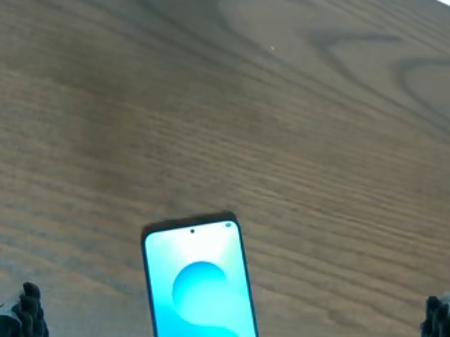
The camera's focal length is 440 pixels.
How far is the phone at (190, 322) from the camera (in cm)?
31.8
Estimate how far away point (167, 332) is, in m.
0.309
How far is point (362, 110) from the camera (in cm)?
41.5
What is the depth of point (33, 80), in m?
0.315
